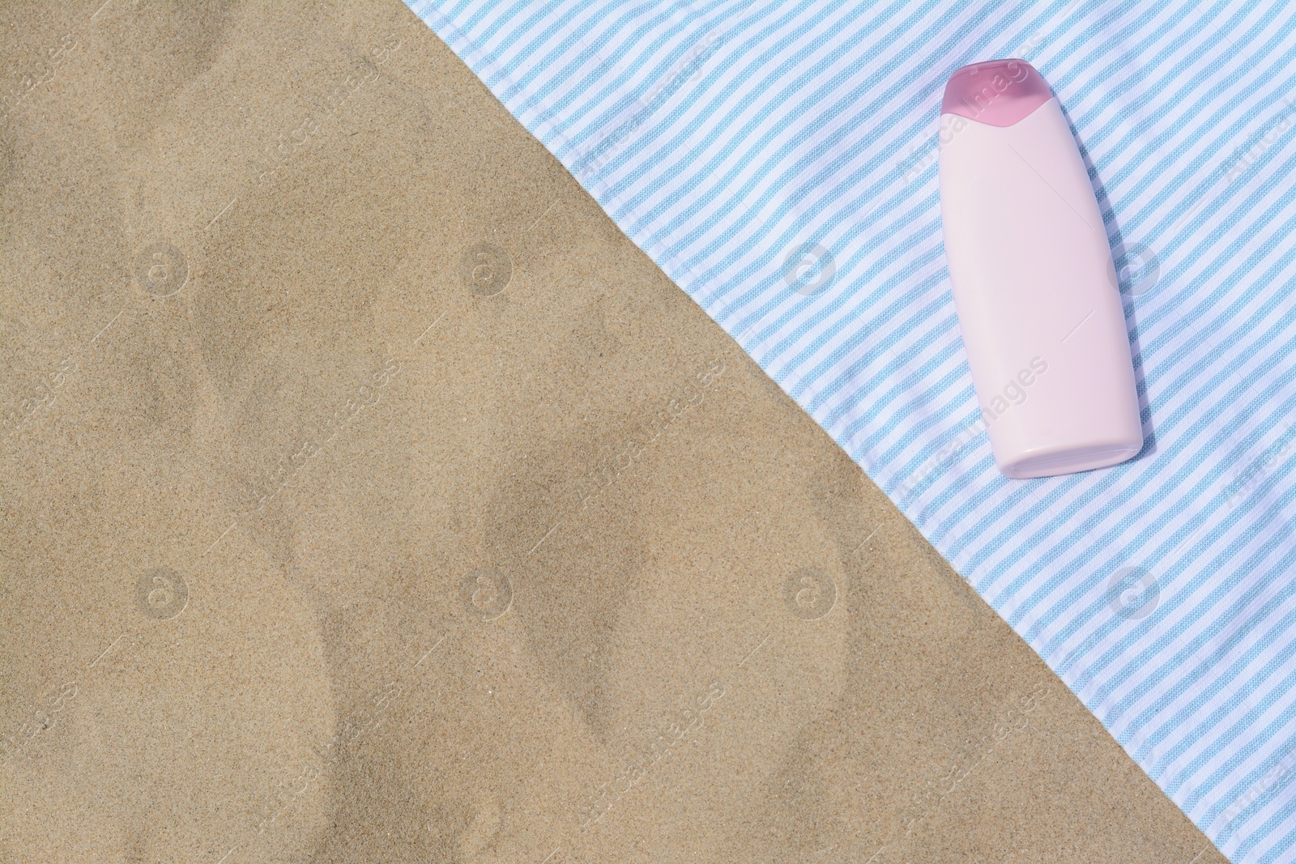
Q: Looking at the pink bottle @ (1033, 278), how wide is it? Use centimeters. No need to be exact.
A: 7
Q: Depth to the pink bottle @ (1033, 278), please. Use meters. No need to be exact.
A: 0.59
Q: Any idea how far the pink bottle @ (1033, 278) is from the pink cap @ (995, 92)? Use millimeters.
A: 89
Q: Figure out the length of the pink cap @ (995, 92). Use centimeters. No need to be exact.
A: 5
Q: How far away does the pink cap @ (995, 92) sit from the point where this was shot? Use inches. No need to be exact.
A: 24
